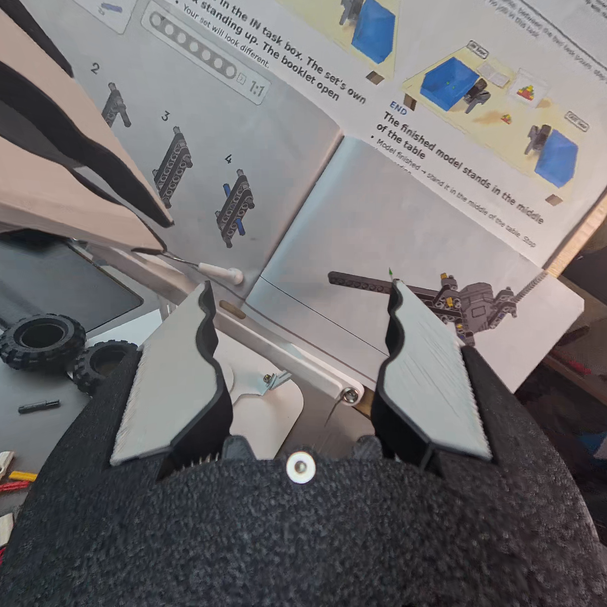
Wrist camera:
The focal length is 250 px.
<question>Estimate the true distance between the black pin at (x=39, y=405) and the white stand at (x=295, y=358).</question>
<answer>22.6 centimeters</answer>
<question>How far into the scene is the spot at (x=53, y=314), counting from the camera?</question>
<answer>24.3 centimeters</answer>
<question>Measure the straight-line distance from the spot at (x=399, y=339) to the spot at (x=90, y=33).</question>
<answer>24.5 centimeters</answer>
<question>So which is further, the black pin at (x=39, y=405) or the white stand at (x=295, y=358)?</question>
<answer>the black pin</answer>
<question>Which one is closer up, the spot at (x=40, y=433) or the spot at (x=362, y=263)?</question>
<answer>the spot at (x=362, y=263)</answer>
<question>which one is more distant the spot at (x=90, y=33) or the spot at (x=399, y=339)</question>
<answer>the spot at (x=90, y=33)</answer>
